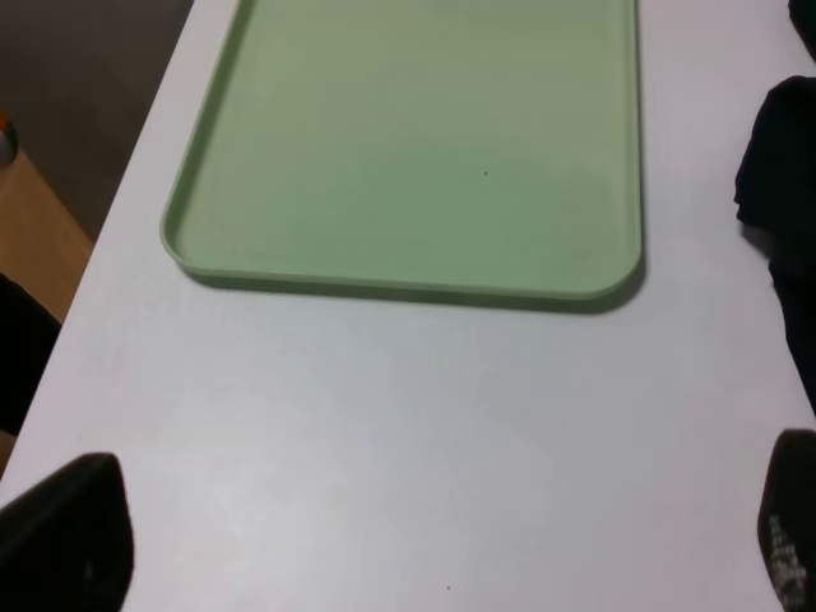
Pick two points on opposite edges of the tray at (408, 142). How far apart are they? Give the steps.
True span ~ 25.5 cm
Edges: (185, 155), (639, 155)
Span in pixels = 639 - 185 = 454 px
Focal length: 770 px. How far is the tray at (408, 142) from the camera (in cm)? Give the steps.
Depth = focal length * true span / span in pixels = 770 * 25.5 / 454 = 43.2 cm
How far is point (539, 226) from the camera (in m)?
0.42
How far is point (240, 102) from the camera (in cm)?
47.2
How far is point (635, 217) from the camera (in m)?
0.41
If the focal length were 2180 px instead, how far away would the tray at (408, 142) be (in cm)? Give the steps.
Depth = focal length * true span / span in pixels = 2180 * 25.5 / 454 = 122.4 cm
